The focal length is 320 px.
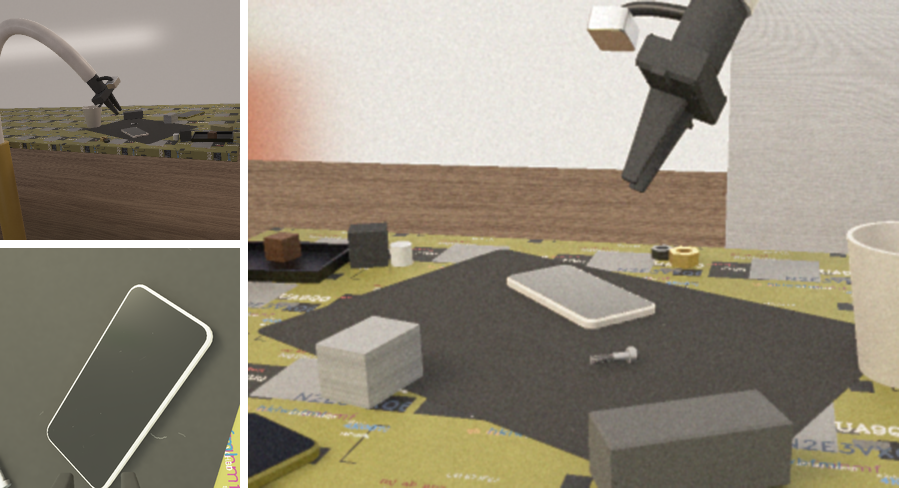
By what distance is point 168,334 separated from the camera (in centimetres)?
21.1

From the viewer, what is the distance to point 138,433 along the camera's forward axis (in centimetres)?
21.9

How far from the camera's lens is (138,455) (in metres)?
0.228

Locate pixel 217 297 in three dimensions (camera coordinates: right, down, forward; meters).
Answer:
(0.062, -0.044, 0.205)

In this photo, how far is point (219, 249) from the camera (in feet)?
0.673

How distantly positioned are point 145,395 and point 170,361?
0.094 ft

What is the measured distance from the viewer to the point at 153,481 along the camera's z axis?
0.728 feet

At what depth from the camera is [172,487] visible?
215 millimetres

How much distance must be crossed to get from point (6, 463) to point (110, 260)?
199 millimetres

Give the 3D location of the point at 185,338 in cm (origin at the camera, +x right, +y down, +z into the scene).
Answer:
(4.1, -1.9, 20.6)

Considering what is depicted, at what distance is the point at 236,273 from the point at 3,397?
0.724 feet

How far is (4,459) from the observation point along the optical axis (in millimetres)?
293

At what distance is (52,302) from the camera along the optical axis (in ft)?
0.888

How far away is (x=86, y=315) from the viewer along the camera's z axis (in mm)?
253

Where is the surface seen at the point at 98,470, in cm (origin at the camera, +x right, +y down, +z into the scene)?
(-1.5, 7.5, 23.4)

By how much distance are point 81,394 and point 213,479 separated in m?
0.109

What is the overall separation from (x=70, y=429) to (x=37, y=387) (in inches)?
2.08
